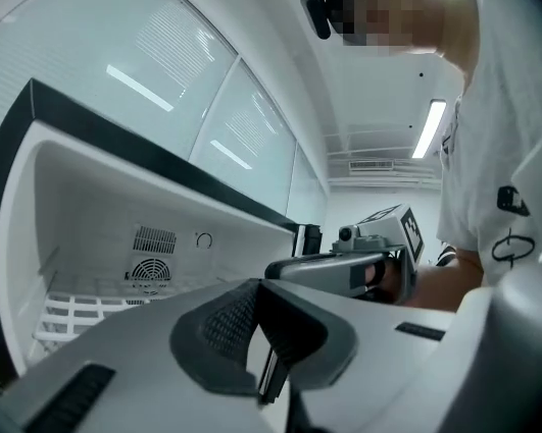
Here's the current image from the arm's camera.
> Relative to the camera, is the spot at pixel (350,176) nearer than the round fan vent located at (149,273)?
Nope.
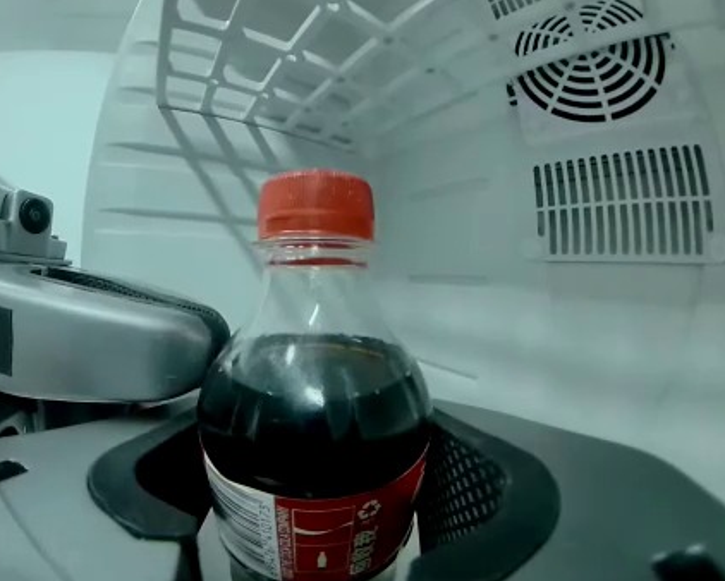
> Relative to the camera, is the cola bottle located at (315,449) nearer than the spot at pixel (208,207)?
Yep.
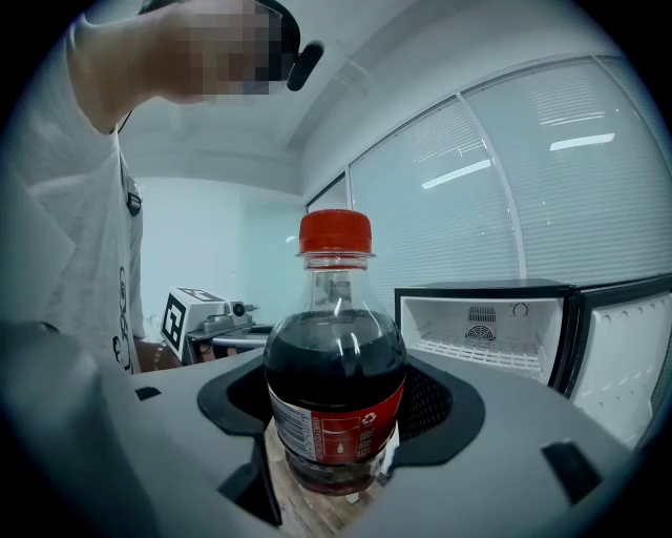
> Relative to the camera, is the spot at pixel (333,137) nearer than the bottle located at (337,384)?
Nope.
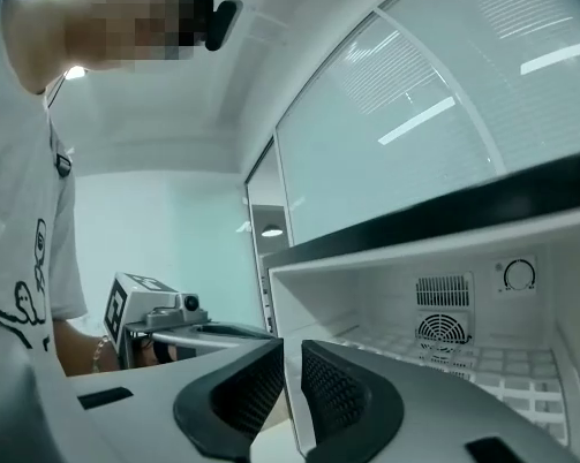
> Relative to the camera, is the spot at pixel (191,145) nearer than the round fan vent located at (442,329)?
Nope.
